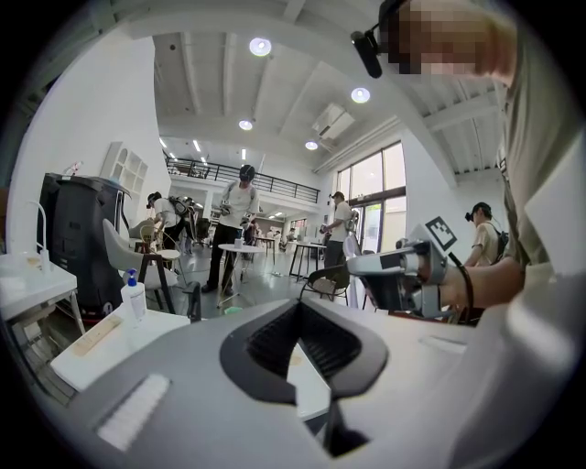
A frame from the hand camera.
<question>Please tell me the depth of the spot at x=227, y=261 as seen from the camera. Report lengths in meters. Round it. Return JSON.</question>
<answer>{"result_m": 1.60}</answer>
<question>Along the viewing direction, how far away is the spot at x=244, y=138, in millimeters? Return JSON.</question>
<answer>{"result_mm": 5271}</answer>
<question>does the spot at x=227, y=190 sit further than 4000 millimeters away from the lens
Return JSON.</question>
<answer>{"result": false}</answer>
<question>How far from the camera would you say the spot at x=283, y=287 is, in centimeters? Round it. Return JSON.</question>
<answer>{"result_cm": 223}</answer>
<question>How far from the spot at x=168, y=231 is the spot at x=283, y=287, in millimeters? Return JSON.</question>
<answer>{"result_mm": 1938}</answer>
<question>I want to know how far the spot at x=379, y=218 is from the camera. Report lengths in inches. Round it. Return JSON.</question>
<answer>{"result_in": 159}</answer>
